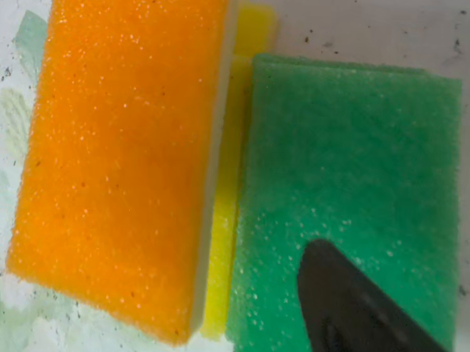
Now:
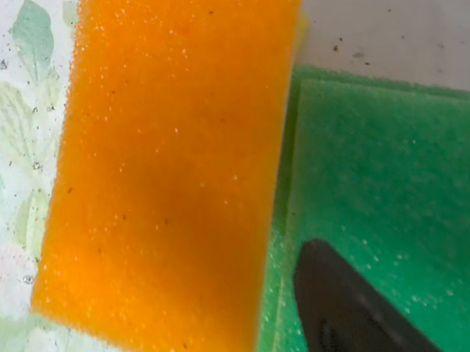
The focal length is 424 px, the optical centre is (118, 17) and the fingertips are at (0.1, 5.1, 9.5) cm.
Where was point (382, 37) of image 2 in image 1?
[349, 27]
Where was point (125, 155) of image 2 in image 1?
[83, 130]
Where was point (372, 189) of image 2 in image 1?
[318, 160]
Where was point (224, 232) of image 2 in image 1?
[165, 191]
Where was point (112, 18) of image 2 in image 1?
[73, 12]
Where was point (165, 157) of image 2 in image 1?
[116, 129]
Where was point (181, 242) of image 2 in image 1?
[130, 203]
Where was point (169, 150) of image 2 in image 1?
[120, 123]
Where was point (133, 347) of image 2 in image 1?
[90, 298]
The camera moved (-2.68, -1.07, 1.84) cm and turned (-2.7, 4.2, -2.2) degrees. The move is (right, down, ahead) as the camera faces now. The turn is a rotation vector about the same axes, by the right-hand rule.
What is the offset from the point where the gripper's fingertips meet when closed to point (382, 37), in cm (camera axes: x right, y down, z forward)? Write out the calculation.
Match in image 1: (349, 27)
Lens distortion: small
Corrected for the turn = (349, 27) rotated by (2.7, -4.2, 2.2) degrees = (310, 15)
Disparity in x = 310 - 382 = -72 px
Pixels from centre = 310 - 118 = 192 px
Depth = (focal length * move right - pixels from centre * move ahead) / disparity = (424 * (-2.68) - 192 * 1.84) / (-72) = (-1136.32 - 353.28) / (-72) = -1489.6 / (-72) = 20.7 cm
Right of the camera = (x - centre x) * depth / focal length = (382 - 118) * 20.7 / 424 = 12.9 cm
Down from the camera = (y - centre y) * depth / focal length = (37 - 17) * 20.7 / 424 = 1.0 cm
Offset = (right, down, depth) - fingertips = (12.9, 1.0, 20.7) - (0.1, 5.1, 9.5) = (12.8, -4.1, 11.2) cm
Between the fingers? no
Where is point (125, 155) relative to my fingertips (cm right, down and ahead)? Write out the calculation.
Match in image 1: (83, 130)
Lens distortion: small
Corrected for the turn = (83, 130) rotated by (2.7, -4.2, 2.2) degrees = (48, 108)
Disparity in x = 48 - 125 = -77 px
Pixels from centre = 48 - 118 = -70 px
Depth = (focal length * move right - pixels from centre * move ahead) / disparity = (424 * (-2.68) - (-70) * 1.84) / (-77) = (-1136.32 - (-128.8)) / (-77) = -1007.52 / (-77) = 13.1 cm
Right of the camera ~ 0.2 cm
Down from the camera ~ 4.0 cm
Offset = (right, down, depth) - fingertips = (0.2, 4.0, 13.1) - (0.1, 5.1, 9.5) = (0.1, -1.1, 3.6) cm
Between the fingers? no
